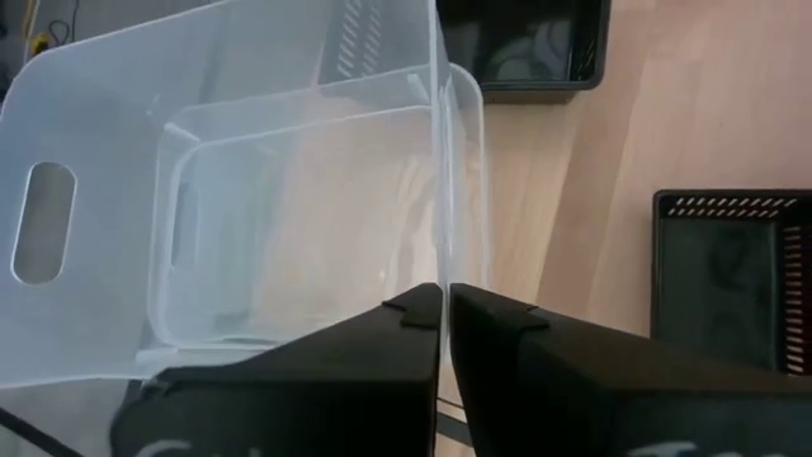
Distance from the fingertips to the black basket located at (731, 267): 33.3 centimeters.
